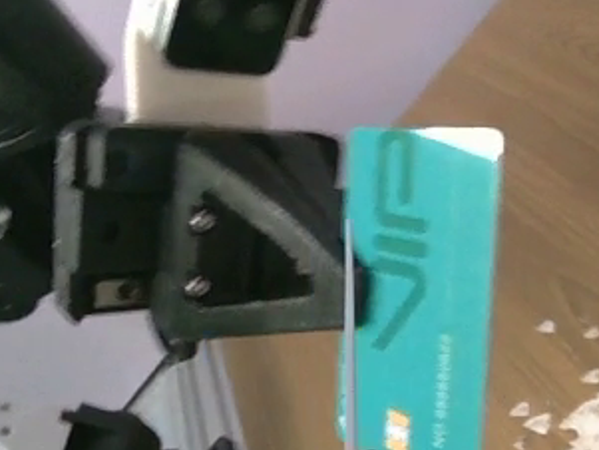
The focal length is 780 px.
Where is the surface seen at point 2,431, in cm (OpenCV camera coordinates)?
(-18.5, 12.9, 49.7)

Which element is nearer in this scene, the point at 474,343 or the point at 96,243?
the point at 474,343

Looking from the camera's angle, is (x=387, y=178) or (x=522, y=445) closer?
(x=387, y=178)

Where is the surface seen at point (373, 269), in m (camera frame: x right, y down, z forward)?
(0.019, 0.011, 0.199)

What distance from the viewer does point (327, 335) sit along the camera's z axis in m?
0.634

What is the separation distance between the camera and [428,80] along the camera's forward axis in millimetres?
792

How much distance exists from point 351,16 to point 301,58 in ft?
0.205

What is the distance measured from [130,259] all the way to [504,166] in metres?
0.380

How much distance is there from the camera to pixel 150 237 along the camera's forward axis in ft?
0.846

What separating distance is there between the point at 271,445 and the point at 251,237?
40.0 centimetres

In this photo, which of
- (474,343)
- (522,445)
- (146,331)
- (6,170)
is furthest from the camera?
(146,331)

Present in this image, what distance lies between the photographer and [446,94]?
2.315ft

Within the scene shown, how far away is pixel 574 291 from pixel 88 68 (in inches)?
11.59

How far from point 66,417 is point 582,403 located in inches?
12.94

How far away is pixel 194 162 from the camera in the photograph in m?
0.235

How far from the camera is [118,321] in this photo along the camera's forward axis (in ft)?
2.730

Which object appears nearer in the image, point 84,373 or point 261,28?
point 261,28

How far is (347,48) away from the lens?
30.13 inches

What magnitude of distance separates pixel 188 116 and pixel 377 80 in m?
0.547

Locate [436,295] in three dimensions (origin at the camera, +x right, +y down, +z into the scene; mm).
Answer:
(33, 17, 182)

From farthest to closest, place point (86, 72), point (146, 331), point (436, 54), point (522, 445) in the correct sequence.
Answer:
point (146, 331), point (436, 54), point (522, 445), point (86, 72)

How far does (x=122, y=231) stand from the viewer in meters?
0.252

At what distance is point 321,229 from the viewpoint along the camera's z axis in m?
0.213
